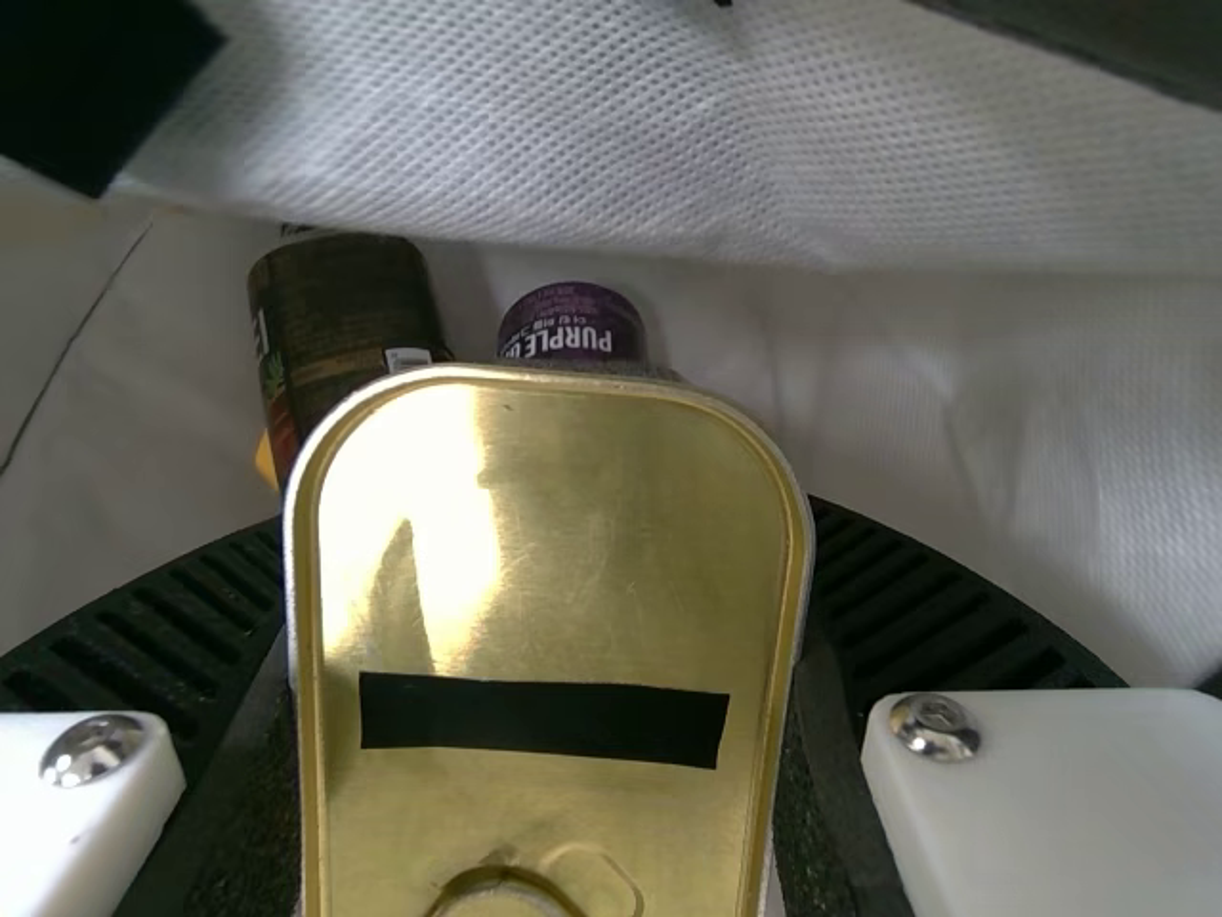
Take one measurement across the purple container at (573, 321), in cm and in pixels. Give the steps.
Real span ≈ 5.1 cm
Edge pixels: (503, 317), (644, 330)
Apparent span = √((644 - 503)² + (330 - 317)²) = 142 px
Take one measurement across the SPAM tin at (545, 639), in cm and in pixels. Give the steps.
Real span ≈ 5.5 cm
Edge pixels: (289, 639), (797, 639)
Apparent span = 797 - 289 = 508 px
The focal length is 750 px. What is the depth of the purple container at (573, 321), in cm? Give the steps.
Distance = focal length × real span / apparent span = 750 × 5.1 / 142 = 26.9 cm
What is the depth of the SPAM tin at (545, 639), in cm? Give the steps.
Distance = focal length × real span / apparent span = 750 × 5.5 / 508 = 8.1 cm
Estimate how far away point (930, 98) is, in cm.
7.6
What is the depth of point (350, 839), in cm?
8.4
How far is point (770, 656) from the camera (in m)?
0.083
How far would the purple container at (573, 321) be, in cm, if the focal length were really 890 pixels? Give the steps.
Distance = focal length × real span / apparent span = 890 × 5.1 / 142 = 32.0 cm
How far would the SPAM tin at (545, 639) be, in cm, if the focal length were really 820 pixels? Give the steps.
Distance = focal length × real span / apparent span = 820 × 5.5 / 508 = 8.9 cm
